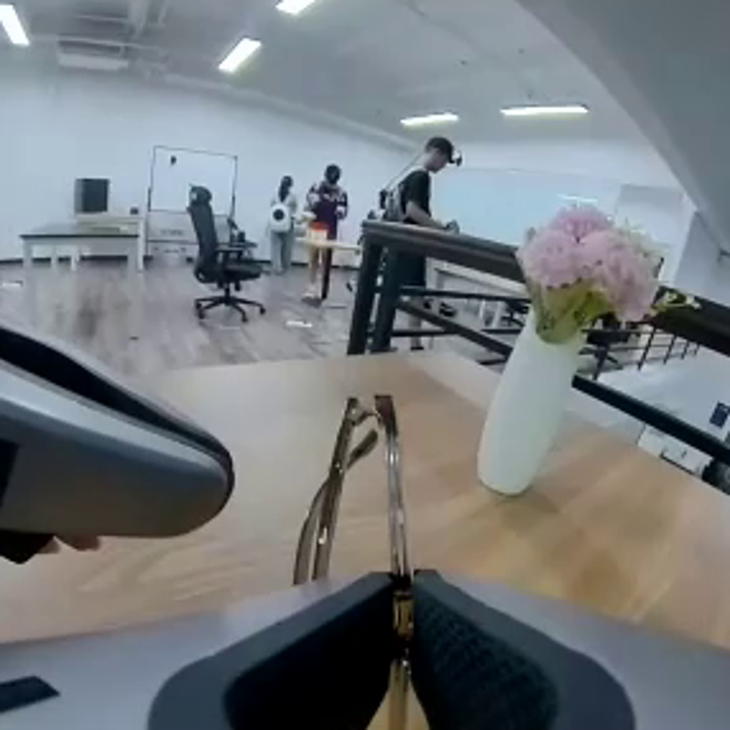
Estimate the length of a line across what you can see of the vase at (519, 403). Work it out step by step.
Physical size: about 6.9 cm
Edges: (496, 395), (561, 419)
Size in pixels = sqrt((561 - 496)^2 + (419 - 395)^2) = 69 px
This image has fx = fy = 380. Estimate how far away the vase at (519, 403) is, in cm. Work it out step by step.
Depth = focal length * physical size / size in pixels = 380 * 6.9 / 69 = 38.0 cm
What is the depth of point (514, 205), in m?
4.830
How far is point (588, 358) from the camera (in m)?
3.264
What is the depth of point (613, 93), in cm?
182.0
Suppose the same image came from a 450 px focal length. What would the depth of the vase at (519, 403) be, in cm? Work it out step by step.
Depth = focal length * physical size / size in pixels = 450 * 6.9 / 69 = 45.0 cm
